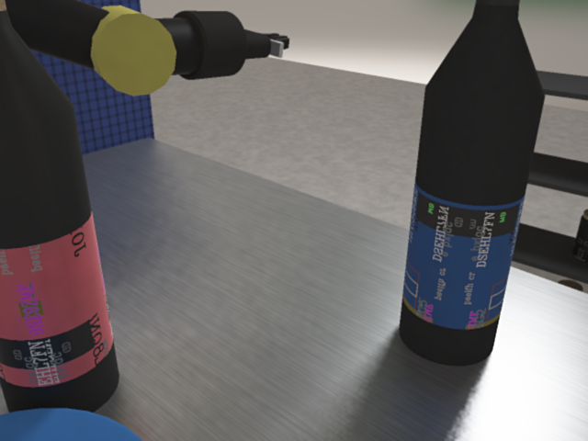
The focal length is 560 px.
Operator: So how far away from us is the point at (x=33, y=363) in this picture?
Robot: The depth of the point at (x=33, y=363) is 39.9cm.
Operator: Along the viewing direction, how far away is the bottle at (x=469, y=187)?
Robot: Looking through the camera, the bottle at (x=469, y=187) is about 41.9cm away.
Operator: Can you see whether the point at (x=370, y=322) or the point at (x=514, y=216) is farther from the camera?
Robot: Between the point at (x=370, y=322) and the point at (x=514, y=216), the greater distance from the camera belongs to the point at (x=370, y=322).
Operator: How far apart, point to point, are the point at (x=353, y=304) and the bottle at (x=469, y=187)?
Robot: The straight-line distance between the point at (x=353, y=304) and the bottle at (x=469, y=187) is 20.5cm.
